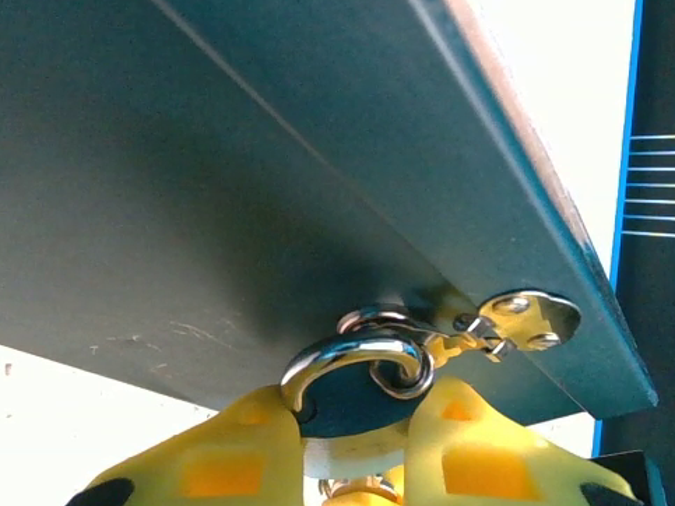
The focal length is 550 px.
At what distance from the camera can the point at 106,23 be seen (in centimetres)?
4.1

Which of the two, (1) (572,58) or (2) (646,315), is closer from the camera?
(1) (572,58)

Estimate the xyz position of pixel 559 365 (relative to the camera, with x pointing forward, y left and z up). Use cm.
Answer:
(10.0, -4.1, -2.1)

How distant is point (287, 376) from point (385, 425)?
0.018 m

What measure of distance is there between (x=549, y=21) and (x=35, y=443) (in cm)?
40.3

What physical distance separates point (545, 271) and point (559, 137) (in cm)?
39.2

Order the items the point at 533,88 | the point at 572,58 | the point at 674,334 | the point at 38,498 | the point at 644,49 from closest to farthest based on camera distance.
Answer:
the point at 38,498 < the point at 533,88 < the point at 572,58 < the point at 674,334 < the point at 644,49

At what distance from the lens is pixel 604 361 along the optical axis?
100 millimetres

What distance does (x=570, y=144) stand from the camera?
0.441 meters

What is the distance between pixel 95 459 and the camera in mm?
161

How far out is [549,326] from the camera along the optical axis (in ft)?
0.264

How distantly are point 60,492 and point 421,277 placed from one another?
135 millimetres

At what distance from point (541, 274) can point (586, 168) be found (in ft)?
1.505

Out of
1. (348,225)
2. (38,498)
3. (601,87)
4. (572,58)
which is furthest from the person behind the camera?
(601,87)

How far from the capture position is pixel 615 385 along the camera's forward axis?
113mm

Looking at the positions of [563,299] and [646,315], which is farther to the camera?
[646,315]

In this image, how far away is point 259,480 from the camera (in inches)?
2.68

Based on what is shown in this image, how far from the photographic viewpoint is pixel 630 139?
0.618 meters

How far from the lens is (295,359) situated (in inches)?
3.14

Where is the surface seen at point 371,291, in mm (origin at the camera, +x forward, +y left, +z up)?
(77, -5, -5)

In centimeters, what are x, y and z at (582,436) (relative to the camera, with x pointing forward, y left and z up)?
(53.3, -23.9, -17.9)

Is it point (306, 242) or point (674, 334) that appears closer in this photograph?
point (306, 242)
